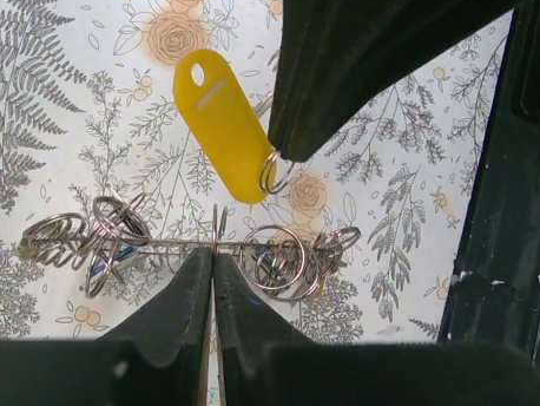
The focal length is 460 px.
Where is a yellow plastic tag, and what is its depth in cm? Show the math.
Location: (215, 106)
Opposite edges: (186, 56), (263, 197)
Span in pixels = √((263 - 186)² + (197 - 56)²) = 161 px
Actual span ≈ 4.6 cm
Depth = focal length · actual span / span in pixels = 460 · 4.6 / 161 = 13.1 cm
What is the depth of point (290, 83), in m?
0.117
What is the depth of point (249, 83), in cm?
32.6
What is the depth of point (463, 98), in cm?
34.0
